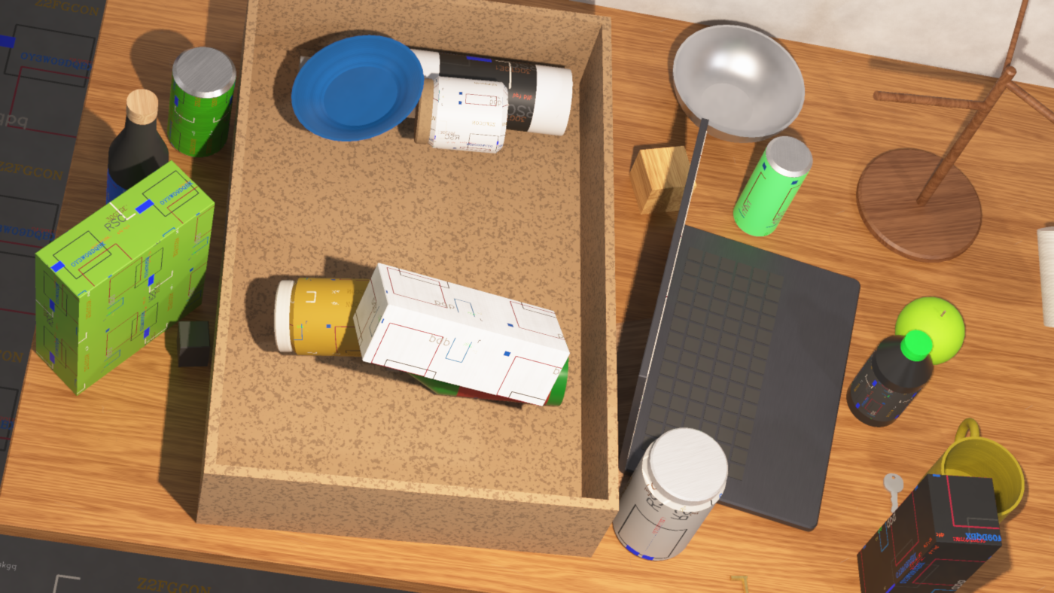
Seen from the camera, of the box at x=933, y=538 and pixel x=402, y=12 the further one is pixel x=402, y=12.
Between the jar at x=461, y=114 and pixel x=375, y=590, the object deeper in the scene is pixel x=375, y=590.
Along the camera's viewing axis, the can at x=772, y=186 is 2.24 metres out.
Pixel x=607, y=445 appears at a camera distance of 2.03 metres.
